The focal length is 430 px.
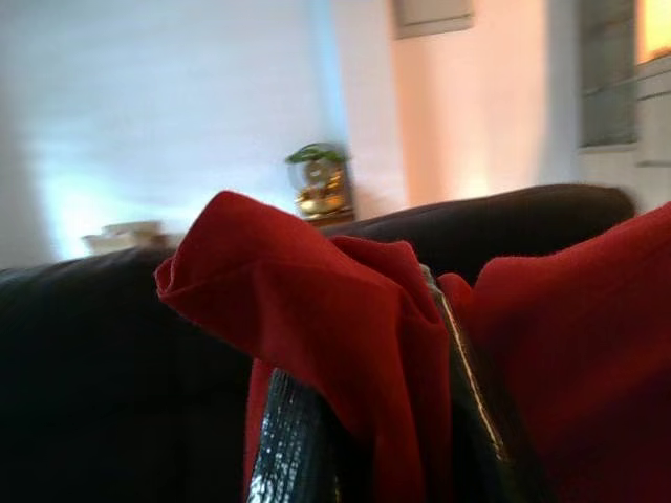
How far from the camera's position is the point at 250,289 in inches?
2.42

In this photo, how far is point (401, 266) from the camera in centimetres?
6.9

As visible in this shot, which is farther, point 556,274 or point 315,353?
point 556,274

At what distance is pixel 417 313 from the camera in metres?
0.06

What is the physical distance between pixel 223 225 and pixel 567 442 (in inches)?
2.61

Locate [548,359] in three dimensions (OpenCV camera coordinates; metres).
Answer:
(0.037, 0.020, 0.076)

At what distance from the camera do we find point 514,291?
0.265 ft

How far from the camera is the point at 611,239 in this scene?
0.08 m

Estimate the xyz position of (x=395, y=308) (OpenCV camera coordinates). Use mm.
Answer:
(8, 8, 61)

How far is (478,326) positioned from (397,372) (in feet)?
0.10

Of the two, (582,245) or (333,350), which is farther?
(582,245)

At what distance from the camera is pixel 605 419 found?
0.07 meters

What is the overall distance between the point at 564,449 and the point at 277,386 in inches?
1.93

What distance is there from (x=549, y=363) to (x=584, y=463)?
0.02 m

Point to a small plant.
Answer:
(314, 177)

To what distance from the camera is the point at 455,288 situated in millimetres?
83

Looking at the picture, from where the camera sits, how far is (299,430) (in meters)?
0.06
